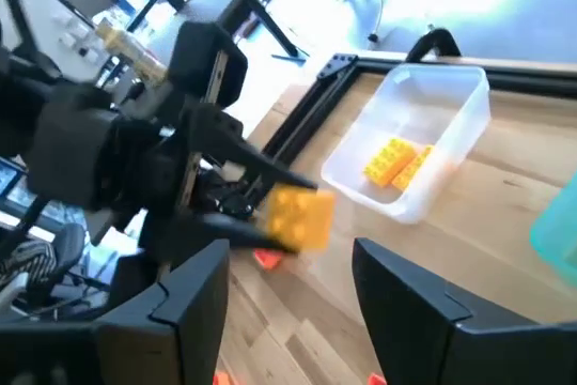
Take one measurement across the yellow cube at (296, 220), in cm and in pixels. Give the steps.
Actual span: about 3.8 cm
Edges: (293, 251), (300, 187)
Span in the image = sqrt((300 - 293)^2 + (251 - 187)^2) = 64 px
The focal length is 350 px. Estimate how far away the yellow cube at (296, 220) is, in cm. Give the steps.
Distance = focal length * actual span / span in the image = 350 * 3.8 / 64 = 20.8 cm
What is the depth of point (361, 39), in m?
2.25
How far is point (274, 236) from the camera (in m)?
0.21
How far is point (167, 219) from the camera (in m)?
0.21
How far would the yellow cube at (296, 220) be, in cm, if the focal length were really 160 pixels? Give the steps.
Distance = focal length * actual span / span in the image = 160 * 3.8 / 64 = 9.5 cm
